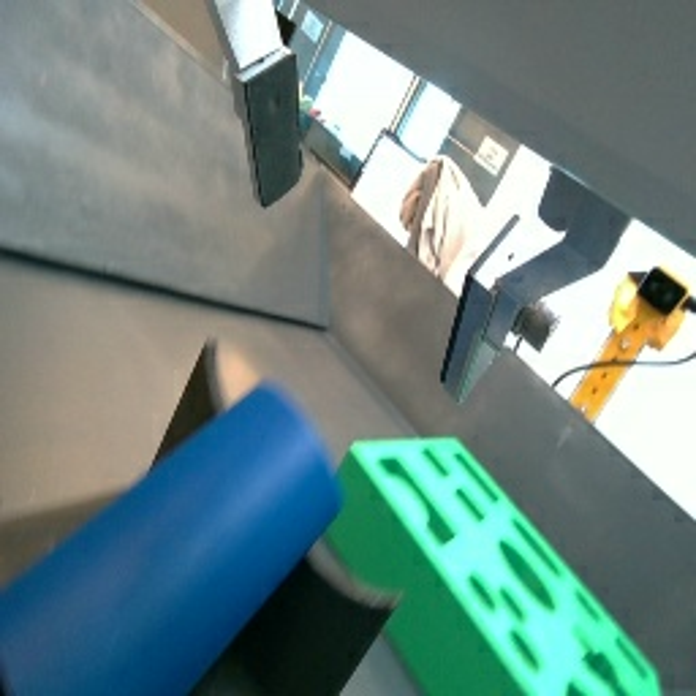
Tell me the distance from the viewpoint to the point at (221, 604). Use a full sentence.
By my estimate, the point at (221, 604) is 12.8 centimeters from the camera.
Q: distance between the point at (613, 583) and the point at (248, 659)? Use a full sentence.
The point at (248, 659) lies at a distance from the point at (613, 583) of about 46.8 centimeters.
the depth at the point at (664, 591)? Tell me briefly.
The point at (664, 591) is at a depth of 45.9 centimeters.
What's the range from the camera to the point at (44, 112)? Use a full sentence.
In camera coordinates, the point at (44, 112) has a depth of 30.6 centimeters.
